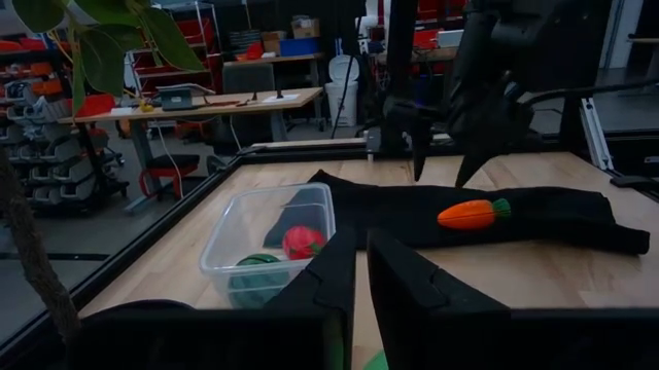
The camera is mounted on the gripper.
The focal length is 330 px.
With the gripper as reference, the carrot sits to the right.
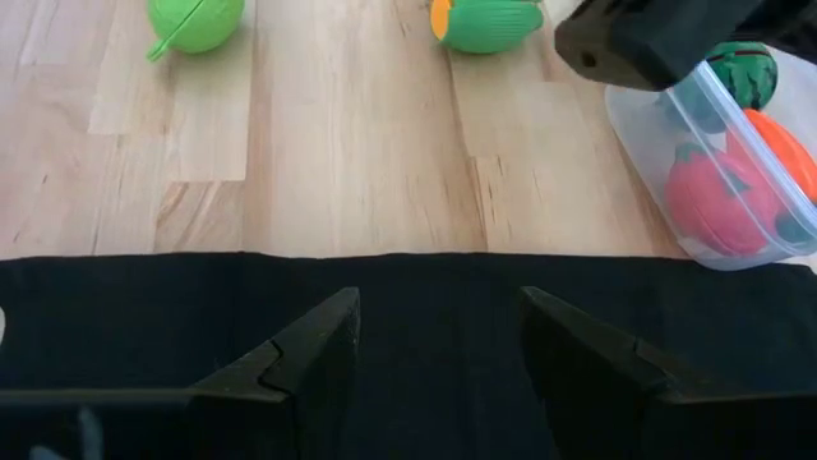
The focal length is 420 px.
With the gripper as reference, the red fruit sits to the right.
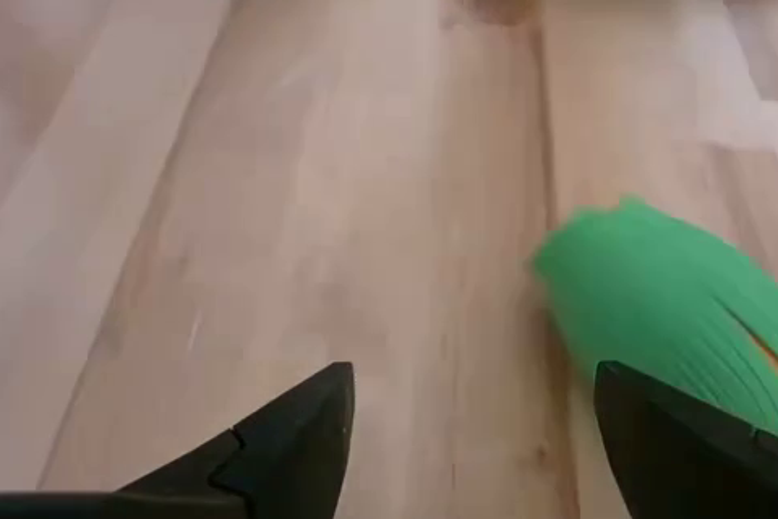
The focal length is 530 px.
With the gripper as reference, the produce at (681, 328) sits to the right.
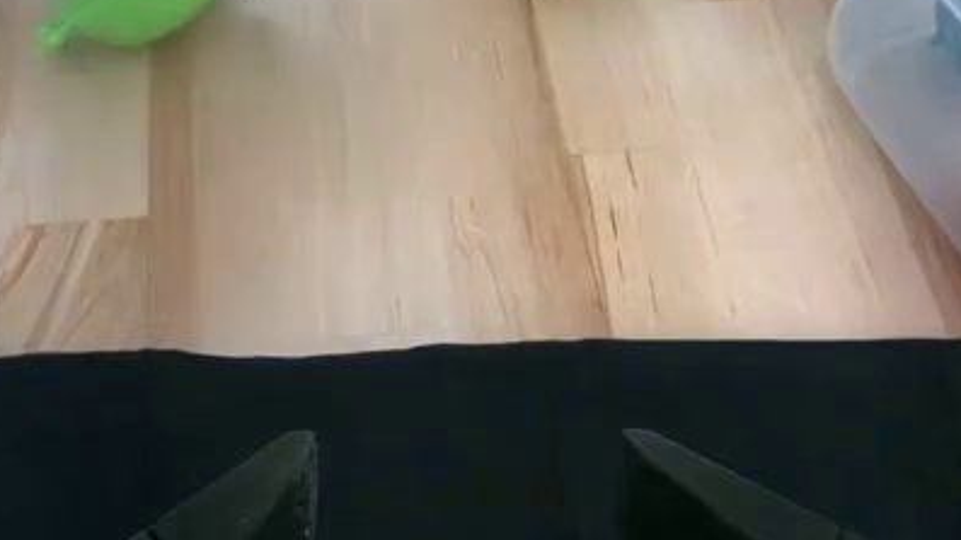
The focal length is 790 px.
With the gripper as reference, the black cloth at (359, 490) sits to the left.
